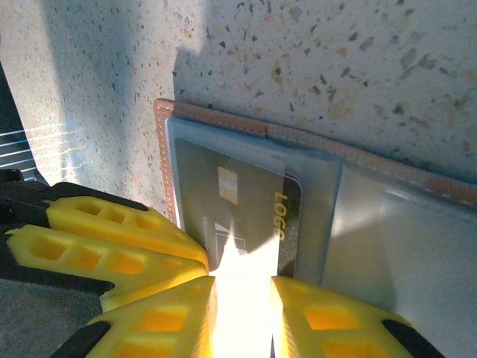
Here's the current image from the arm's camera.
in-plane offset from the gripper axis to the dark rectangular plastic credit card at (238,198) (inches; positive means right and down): -0.1, -1.1
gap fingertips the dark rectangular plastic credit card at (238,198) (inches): 1.2
